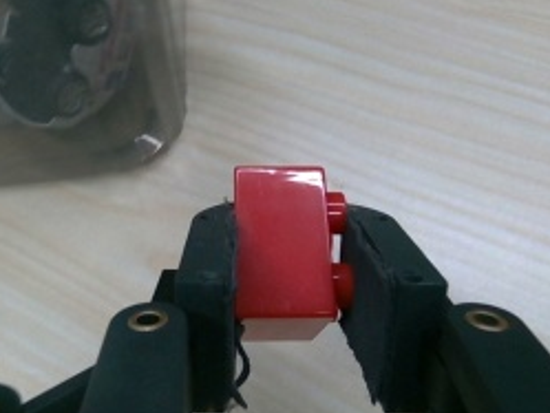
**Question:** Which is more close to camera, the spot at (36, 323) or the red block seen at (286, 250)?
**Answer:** red block seen at (286, 250)

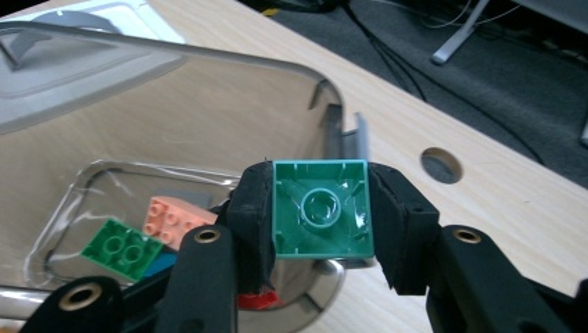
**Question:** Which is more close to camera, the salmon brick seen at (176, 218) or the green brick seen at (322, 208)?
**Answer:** green brick

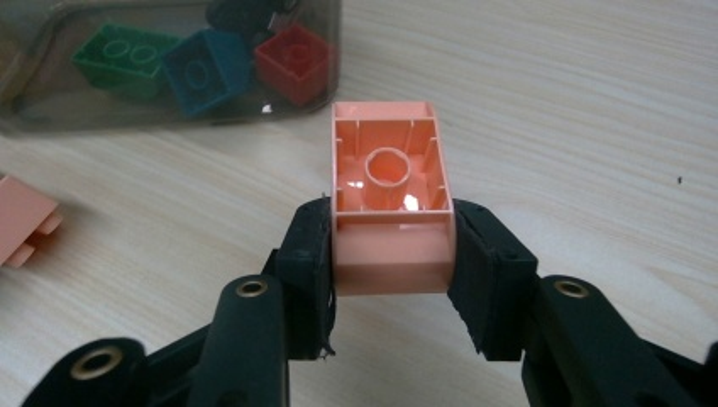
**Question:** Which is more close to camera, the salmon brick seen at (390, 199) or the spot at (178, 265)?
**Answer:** salmon brick seen at (390, 199)

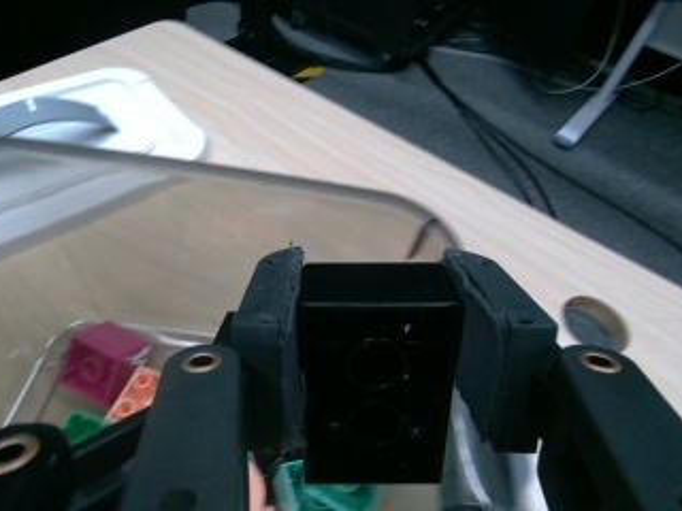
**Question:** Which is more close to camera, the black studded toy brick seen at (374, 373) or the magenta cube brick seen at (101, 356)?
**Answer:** black studded toy brick

